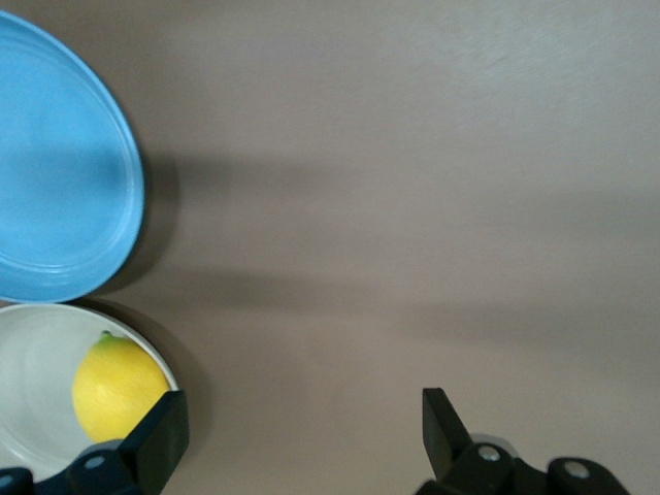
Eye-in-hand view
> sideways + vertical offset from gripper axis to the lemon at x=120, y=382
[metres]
0.15 metres to the left, 0.05 metres down
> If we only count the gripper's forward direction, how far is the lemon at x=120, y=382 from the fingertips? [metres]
~0.13 metres
